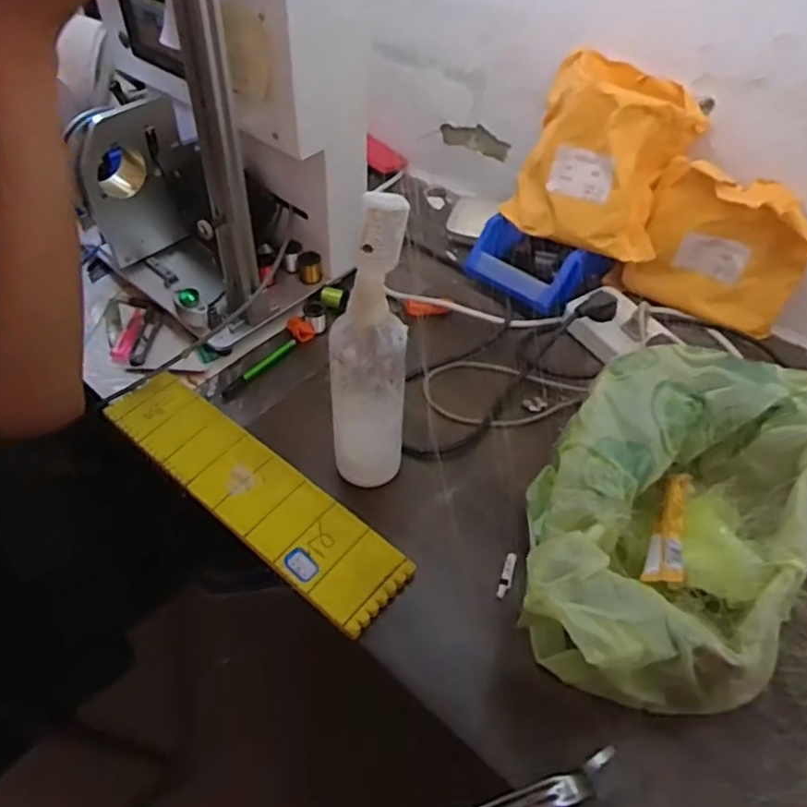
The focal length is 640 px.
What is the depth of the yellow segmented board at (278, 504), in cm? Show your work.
Opposite edges: (140, 385), (385, 604)
True size ≈ 31.3 cm
Size in pixels = sqrt((385 - 140)^2 + (604 - 385)^2) = 329 px
Depth = focal length * true size / size in pixels = 640 * 31.3 / 329 = 60.9 cm
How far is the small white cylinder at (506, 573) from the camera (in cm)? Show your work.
Opposite edges: (514, 552), (501, 599)
True size ≈ 4.2 cm
Size in pixels = sqrt((514 - 501)^2 + (599 - 552)^2) = 49 px
Depth = focal length * true size / size in pixels = 640 * 4.2 / 49 = 54.9 cm
